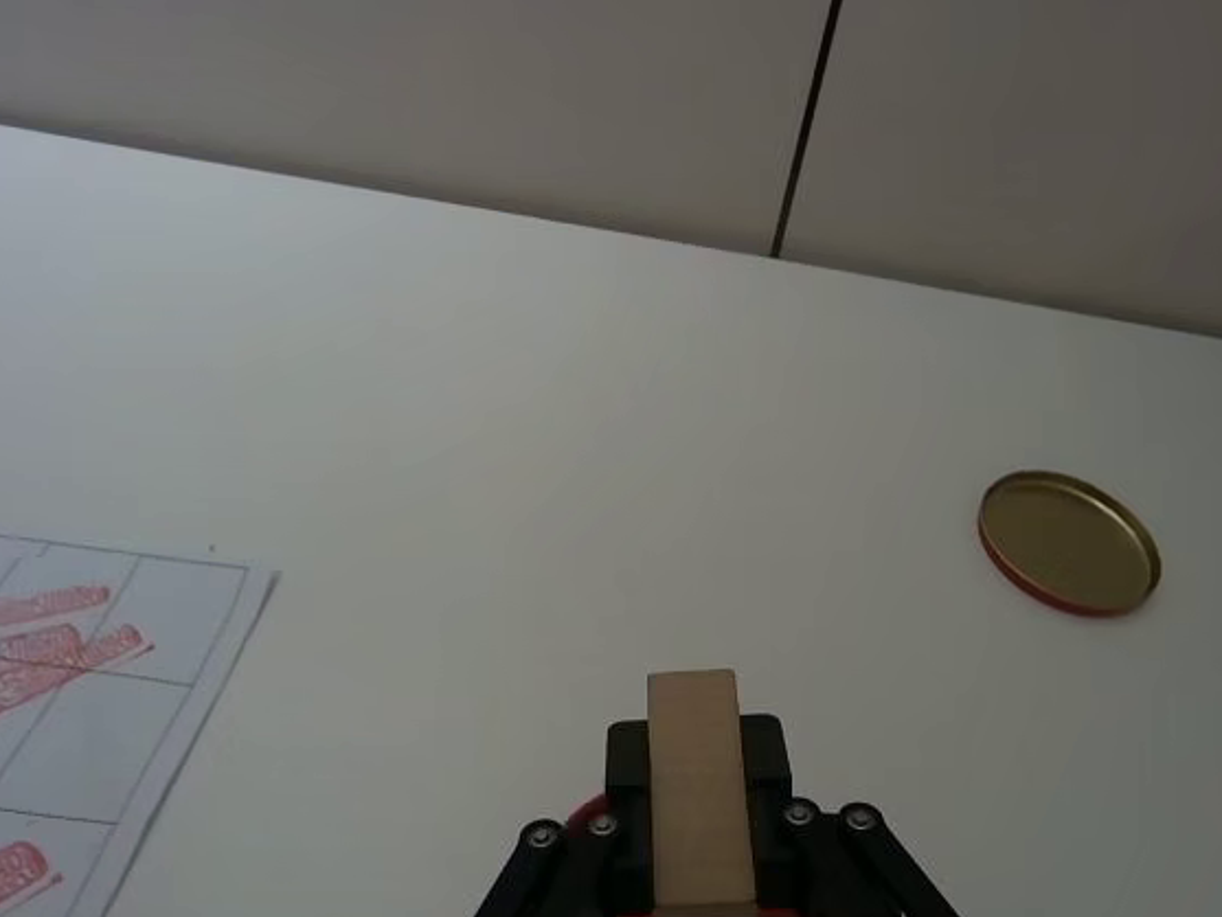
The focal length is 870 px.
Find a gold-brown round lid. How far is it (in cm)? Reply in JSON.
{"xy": [1056, 534], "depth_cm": 30.6}
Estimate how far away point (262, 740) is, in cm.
22.8
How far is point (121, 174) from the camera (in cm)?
37.4
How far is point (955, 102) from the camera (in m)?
0.35
